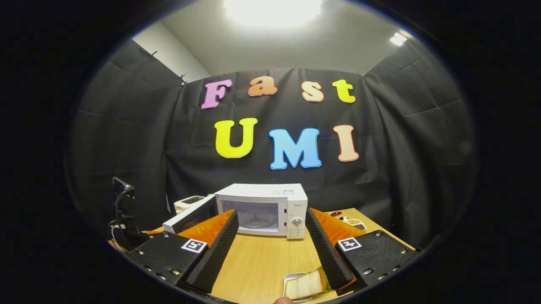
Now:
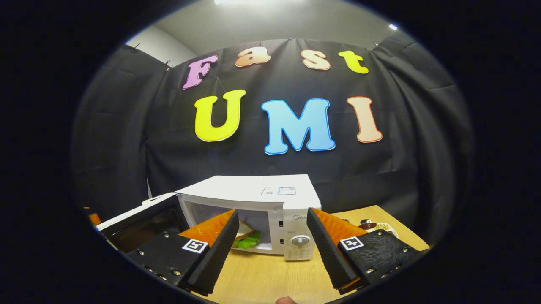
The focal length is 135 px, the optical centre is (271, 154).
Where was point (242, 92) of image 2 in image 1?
[255, 120]
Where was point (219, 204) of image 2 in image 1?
[244, 200]
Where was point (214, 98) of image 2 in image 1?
[232, 122]
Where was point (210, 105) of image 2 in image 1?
[228, 128]
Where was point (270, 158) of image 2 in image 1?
[274, 171]
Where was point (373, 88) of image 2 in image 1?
[357, 115]
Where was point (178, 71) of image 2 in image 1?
[195, 88]
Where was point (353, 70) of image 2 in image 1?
[342, 100]
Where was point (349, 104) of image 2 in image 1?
[335, 132]
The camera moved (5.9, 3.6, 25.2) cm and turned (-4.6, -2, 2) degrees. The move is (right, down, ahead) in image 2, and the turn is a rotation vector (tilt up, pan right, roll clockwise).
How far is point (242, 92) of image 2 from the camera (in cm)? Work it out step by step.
Match in image 1: (255, 120)
Lens distortion: too large to triangulate
Estimated depth ~ 66.0 cm
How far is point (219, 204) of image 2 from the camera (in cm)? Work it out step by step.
Match in image 1: (244, 200)
Lens distortion: too large to triangulate
Estimated depth ~ 29.3 cm
